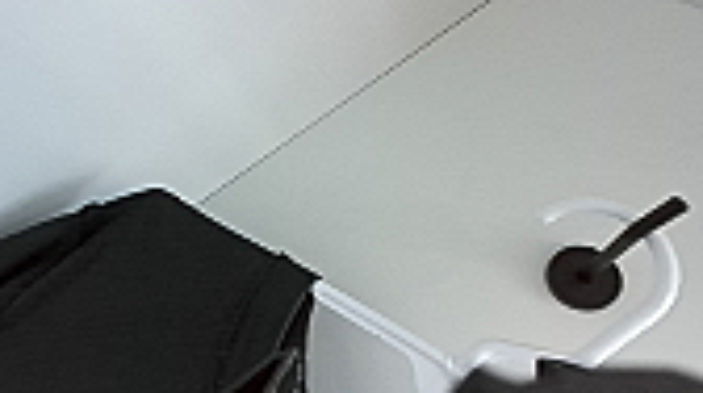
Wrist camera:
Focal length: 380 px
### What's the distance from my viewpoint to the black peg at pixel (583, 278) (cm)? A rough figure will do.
21

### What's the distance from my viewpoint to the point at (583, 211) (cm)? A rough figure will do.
23

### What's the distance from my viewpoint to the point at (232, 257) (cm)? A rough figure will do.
19

